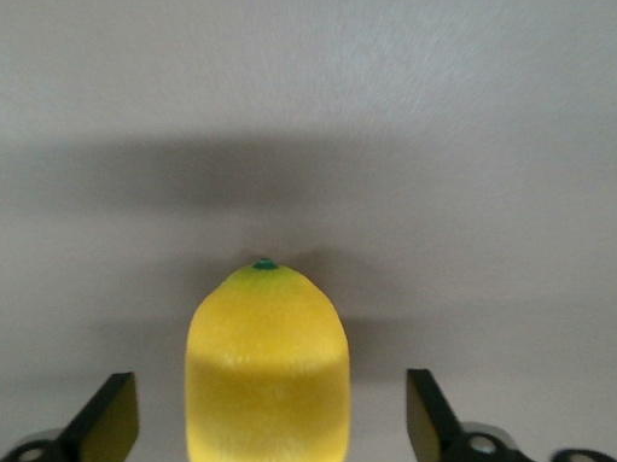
> If I want the fingers aimed exactly at the lemon, how do I shift them without going forward?
Left: 0.0 in, up: 0.5 in
> i need the depth for the lemon
About 5.8 in
